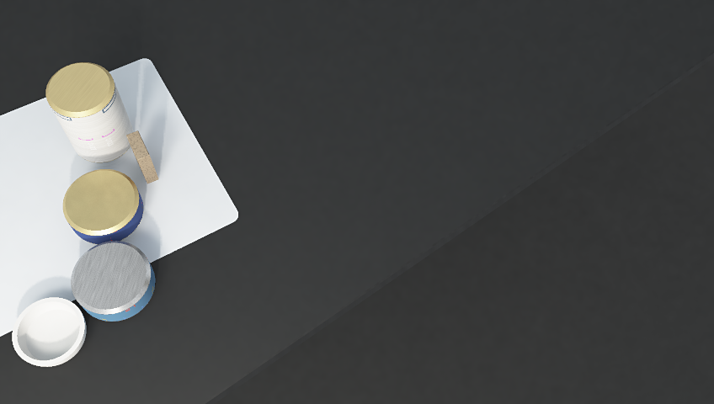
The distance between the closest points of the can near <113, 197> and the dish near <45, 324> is 2.9in.
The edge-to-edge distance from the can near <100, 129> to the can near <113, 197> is 1.0in.
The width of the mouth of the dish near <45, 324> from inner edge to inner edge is 2.5in.
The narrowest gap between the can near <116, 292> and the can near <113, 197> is 0.4in.
